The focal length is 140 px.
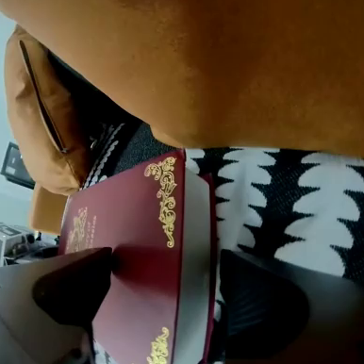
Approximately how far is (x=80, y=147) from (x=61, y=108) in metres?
0.11

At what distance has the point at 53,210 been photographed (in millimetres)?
524

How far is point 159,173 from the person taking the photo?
0.299 ft

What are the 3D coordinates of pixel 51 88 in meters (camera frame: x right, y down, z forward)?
(-0.295, -0.220, 0.214)

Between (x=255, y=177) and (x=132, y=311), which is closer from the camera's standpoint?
(x=132, y=311)

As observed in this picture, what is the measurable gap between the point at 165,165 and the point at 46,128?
28.1cm

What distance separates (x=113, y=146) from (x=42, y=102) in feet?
0.65

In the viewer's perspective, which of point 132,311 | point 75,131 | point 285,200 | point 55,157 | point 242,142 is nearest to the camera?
point 132,311

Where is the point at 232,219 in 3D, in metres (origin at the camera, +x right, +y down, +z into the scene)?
(0.040, 0.029, 0.109)

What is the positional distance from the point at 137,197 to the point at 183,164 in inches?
1.52

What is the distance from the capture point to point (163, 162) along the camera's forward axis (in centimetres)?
9.3

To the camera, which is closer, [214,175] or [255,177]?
[255,177]

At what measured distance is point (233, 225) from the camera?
107 millimetres

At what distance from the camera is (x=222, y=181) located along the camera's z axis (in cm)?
12.5

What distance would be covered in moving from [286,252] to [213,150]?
106 millimetres

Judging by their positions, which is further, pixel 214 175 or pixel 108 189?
pixel 214 175

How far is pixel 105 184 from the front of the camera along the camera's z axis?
115mm

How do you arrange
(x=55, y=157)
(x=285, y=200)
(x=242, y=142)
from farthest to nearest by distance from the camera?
(x=55, y=157)
(x=242, y=142)
(x=285, y=200)

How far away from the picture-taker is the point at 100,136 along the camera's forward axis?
452 millimetres

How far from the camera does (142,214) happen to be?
88 millimetres

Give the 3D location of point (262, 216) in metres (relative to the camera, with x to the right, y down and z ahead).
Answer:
(0.059, 0.025, 0.097)

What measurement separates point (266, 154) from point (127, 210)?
0.387ft

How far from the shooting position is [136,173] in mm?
100
